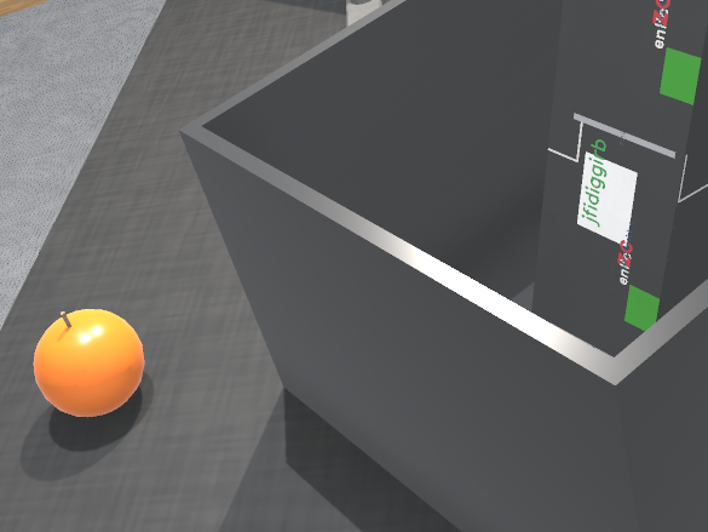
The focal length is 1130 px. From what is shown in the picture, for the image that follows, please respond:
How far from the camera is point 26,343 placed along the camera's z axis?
70.7 cm

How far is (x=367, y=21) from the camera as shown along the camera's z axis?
1.806 ft

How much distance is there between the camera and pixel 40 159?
9.400 feet

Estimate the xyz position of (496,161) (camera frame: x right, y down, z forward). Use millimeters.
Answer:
(81, -59, 643)

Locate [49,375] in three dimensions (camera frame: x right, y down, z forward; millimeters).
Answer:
(-164, 59, 606)

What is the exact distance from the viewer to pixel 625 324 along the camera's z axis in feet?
1.471

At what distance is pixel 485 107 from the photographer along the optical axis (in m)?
0.621

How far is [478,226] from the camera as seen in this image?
654mm

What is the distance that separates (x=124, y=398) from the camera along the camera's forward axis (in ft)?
2.038

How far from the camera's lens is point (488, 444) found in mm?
432

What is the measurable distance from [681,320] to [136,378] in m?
0.357

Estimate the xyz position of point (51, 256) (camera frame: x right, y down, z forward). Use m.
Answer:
(-0.209, -0.007, 0.777)

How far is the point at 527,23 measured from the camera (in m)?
0.616

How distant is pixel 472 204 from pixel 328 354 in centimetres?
16.2
